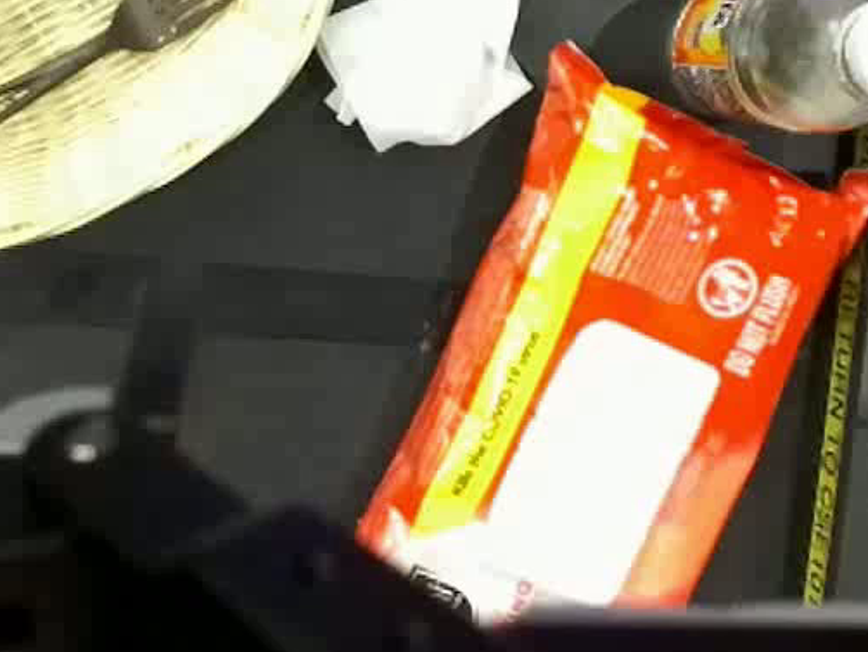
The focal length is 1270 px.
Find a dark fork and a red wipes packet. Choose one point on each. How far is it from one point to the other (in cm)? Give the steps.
Dark fork: at (168, 9), depth: about 52.2 cm
Red wipes packet: at (576, 453), depth: about 51.0 cm
Gap in the image plane: about 24.5 cm
Depth gap = 52.2 - 51.0 = 1.2 cm
Total distance = sqrt(gap in the image plane^2 + depth gap^2) = sqrt(24.5^2 + 1.2^2) = 24.5 cm
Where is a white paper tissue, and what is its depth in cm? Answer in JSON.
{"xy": [415, 52], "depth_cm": 52.0}
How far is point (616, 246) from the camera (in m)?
0.499
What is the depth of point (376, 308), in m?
0.552
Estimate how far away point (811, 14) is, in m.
0.436
